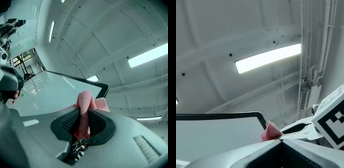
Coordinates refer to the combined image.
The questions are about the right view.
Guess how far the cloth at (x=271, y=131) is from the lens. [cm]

About 20.3 cm.

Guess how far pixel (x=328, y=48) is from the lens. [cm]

About 184.3 cm.

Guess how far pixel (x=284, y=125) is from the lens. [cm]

About 367.3 cm.

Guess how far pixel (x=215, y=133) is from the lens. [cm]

About 20.7 cm.

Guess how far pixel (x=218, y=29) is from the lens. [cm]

About 179.0 cm.

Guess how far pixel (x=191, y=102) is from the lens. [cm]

About 214.2 cm.

